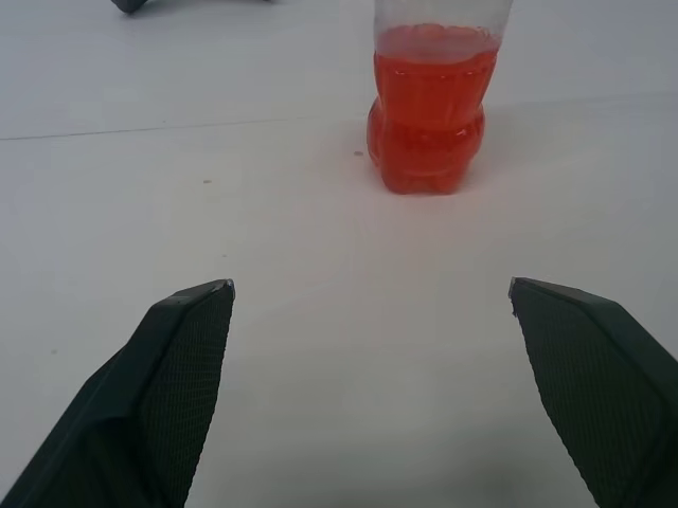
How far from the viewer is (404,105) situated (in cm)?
18.4

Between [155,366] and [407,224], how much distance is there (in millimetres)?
155

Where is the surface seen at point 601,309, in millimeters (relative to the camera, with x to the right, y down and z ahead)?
(47, 10, 74)

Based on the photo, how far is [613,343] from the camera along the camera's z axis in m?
0.07

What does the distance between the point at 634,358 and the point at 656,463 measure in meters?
0.01

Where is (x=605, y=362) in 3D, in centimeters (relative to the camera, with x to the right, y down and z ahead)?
(4.4, 1.8, 6.9)

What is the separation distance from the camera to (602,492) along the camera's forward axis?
2.71 inches

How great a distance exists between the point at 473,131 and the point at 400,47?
53mm

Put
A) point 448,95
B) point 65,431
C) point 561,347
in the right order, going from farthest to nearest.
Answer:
point 448,95
point 561,347
point 65,431

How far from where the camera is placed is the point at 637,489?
6.2 centimetres

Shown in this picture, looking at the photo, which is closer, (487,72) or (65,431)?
(65,431)

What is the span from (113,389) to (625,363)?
78 mm

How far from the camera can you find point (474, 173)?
0.23 m

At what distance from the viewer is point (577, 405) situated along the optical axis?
76 millimetres

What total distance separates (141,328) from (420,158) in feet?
0.52

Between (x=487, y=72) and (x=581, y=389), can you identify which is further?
(x=487, y=72)

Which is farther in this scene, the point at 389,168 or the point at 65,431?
the point at 389,168

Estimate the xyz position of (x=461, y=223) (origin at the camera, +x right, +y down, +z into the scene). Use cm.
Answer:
(5.9, -1.5, 20.2)

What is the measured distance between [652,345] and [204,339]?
78mm

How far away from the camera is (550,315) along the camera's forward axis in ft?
0.28

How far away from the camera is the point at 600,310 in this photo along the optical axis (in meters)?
0.07

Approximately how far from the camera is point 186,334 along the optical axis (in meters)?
0.07

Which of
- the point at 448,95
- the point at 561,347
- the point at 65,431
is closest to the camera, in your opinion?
the point at 65,431
